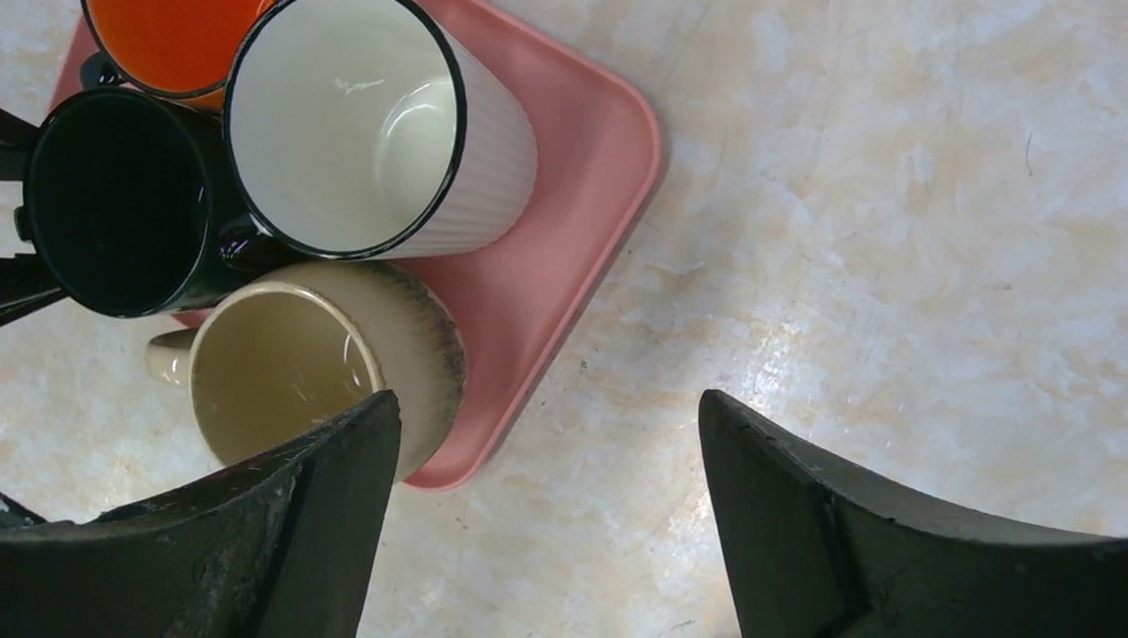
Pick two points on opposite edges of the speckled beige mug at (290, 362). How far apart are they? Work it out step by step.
Actual size ≈ 13.3 cm
Edges: (148, 349), (463, 378)
Size in the image = √((463 - 148)² + (378 - 349)²) = 316 px
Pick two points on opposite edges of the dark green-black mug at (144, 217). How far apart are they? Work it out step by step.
Actual size ≈ 9.0 cm
Edges: (79, 93), (193, 309)
Size in the image = √((193 - 79)² + (309 - 93)²) = 244 px
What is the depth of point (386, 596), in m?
0.319
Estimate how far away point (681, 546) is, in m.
0.279
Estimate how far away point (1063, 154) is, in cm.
22.6
